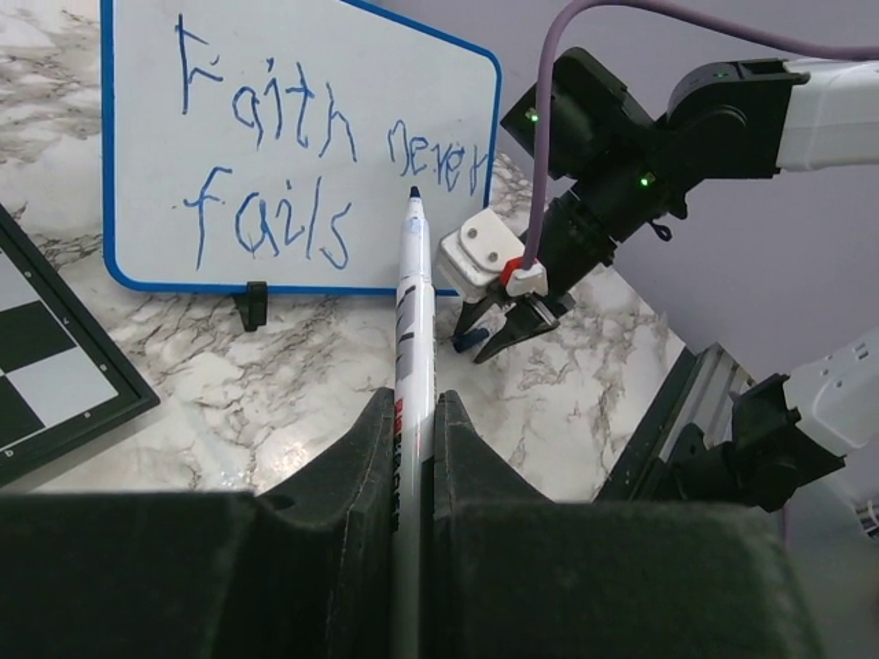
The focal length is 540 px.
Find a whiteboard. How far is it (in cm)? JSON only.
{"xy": [272, 126], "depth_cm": 36.1}
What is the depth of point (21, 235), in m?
0.311
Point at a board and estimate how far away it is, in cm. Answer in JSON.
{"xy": [69, 385], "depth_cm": 28.0}
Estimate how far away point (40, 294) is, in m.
0.299
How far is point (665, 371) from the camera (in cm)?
66.3
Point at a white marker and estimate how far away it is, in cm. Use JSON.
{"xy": [414, 390], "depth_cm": 12.6}
